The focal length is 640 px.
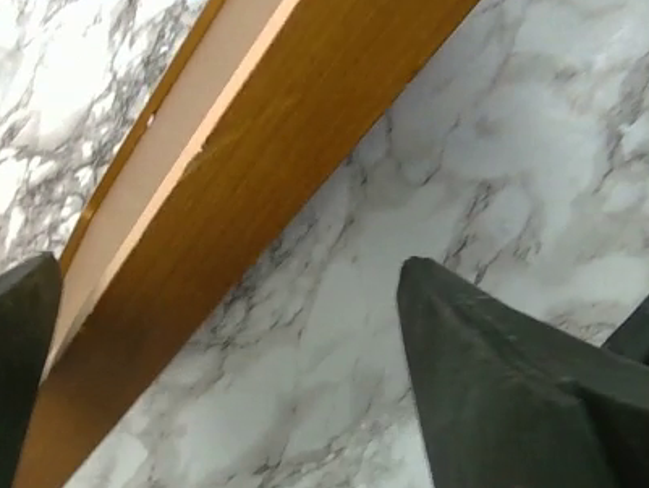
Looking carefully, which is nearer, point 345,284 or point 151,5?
point 345,284

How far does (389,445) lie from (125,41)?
0.397 m

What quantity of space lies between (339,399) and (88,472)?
0.734 feet

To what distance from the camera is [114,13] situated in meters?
0.549

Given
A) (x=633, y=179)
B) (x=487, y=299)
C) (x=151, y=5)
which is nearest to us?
(x=487, y=299)

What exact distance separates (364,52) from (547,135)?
36.5 cm

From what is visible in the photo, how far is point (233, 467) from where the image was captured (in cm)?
47.2

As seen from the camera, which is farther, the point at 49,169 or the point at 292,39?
the point at 49,169

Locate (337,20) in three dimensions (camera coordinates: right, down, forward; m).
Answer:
(0.002, -0.031, 0.086)

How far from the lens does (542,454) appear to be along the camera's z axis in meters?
0.083

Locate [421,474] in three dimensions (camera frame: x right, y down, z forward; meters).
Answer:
(0.062, 0.148, 0.431)

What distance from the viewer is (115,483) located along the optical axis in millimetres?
501

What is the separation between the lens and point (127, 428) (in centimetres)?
50.3

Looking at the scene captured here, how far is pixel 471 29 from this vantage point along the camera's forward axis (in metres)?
0.446

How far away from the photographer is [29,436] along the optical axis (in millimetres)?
144

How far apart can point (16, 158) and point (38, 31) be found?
126mm

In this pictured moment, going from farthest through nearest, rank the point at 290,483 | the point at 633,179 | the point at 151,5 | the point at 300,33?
the point at 151,5, the point at 290,483, the point at 633,179, the point at 300,33

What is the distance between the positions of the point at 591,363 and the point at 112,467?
0.490 m

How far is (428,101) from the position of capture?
45.1 centimetres

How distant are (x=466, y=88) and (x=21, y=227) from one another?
405 mm

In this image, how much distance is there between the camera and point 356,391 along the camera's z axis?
0.449m

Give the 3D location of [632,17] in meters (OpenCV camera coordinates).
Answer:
(0.196, -0.146, 0.415)

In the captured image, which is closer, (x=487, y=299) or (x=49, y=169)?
(x=487, y=299)
